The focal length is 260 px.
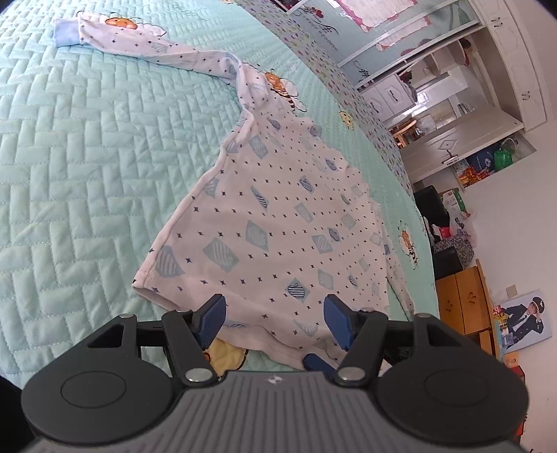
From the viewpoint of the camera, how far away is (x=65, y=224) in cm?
12.9

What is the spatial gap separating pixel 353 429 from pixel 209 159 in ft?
0.841

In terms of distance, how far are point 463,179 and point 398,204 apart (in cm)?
225.4

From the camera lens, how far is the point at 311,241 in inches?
12.78

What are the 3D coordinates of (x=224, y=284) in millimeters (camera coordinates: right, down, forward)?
(-41, 39, 207)

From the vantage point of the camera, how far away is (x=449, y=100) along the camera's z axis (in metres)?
3.515

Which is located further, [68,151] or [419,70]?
[419,70]

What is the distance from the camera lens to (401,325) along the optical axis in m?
0.089

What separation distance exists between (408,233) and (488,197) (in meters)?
2.019

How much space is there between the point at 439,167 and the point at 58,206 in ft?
9.734

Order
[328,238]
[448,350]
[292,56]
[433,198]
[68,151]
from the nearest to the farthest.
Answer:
[448,350] < [68,151] < [328,238] < [292,56] < [433,198]

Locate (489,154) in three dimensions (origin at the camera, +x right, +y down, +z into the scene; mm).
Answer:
(2327, -885, 1973)

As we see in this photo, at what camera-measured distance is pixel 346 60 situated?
191.8 cm

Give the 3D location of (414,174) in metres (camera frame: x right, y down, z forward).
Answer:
(1.581, -0.701, 2.553)

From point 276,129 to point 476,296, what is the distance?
1478 mm

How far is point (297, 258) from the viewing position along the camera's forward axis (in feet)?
0.954

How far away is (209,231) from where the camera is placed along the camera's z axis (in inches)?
8.51

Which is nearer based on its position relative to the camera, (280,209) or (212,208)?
(212,208)

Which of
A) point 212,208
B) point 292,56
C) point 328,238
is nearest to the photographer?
point 212,208

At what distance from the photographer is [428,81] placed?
223.3 centimetres

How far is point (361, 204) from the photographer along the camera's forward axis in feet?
1.596

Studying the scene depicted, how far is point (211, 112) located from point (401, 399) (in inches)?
12.65

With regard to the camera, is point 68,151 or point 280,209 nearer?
point 68,151
